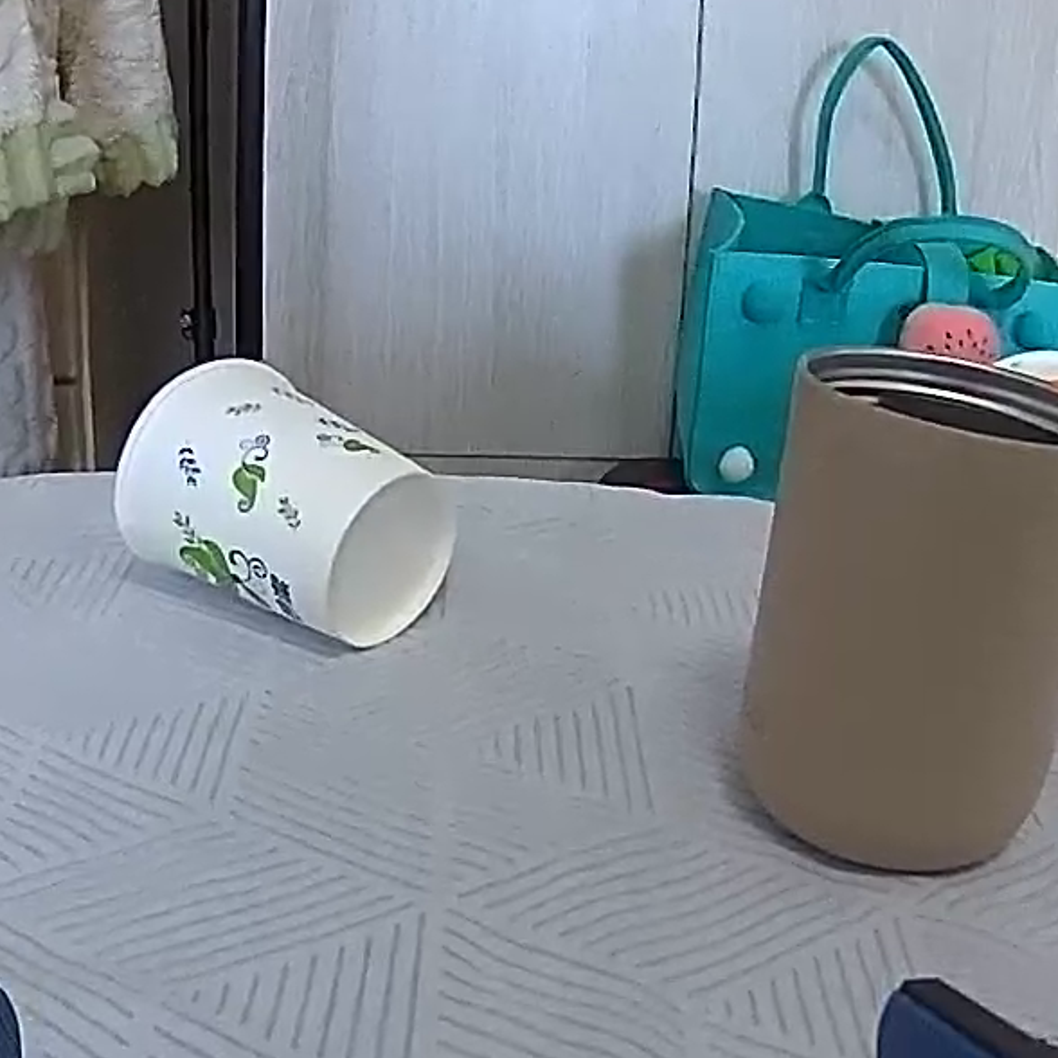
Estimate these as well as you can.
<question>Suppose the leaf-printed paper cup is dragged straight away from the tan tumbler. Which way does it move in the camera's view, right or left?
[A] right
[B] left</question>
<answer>[B] left</answer>
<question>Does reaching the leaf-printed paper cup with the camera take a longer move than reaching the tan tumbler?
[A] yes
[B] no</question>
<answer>[A] yes</answer>
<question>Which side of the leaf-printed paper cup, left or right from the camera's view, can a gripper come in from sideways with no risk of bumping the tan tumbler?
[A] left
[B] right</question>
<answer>[A] left</answer>
